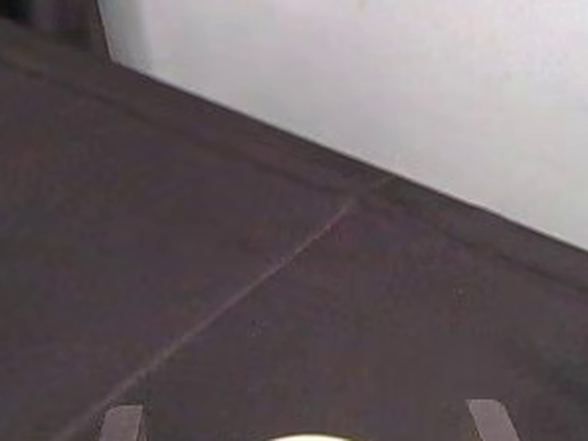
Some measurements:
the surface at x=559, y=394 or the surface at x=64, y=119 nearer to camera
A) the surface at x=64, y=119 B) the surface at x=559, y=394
B) the surface at x=559, y=394
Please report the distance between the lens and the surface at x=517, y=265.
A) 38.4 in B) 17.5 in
B) 17.5 in
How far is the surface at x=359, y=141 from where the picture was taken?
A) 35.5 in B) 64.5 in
A) 35.5 in
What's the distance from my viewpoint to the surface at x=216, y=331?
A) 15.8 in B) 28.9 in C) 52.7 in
A) 15.8 in
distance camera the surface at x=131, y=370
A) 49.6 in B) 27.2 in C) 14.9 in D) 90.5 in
C) 14.9 in
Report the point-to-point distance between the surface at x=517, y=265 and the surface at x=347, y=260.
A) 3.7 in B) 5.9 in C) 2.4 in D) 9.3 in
A) 3.7 in
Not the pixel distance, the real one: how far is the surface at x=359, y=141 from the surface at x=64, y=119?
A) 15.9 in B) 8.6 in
A) 15.9 in
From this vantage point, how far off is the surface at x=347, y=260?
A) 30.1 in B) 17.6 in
B) 17.6 in
